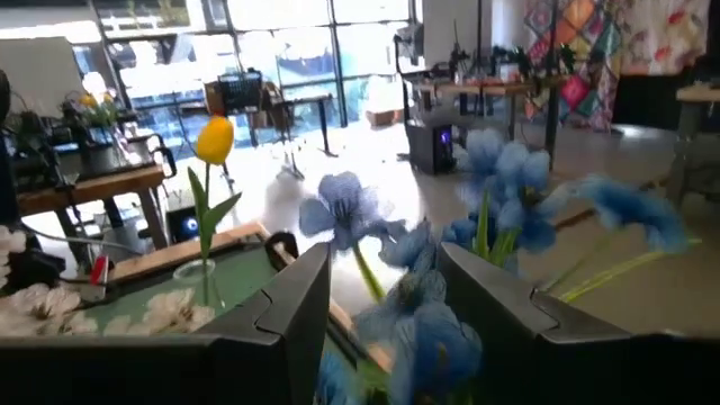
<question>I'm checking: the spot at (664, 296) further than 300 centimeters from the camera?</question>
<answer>Nope.</answer>
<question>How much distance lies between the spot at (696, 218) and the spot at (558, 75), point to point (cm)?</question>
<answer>158 centimeters.</answer>
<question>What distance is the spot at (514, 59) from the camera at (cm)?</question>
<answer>331 centimeters.</answer>
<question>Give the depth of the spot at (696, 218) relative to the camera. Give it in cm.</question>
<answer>239 centimeters.</answer>
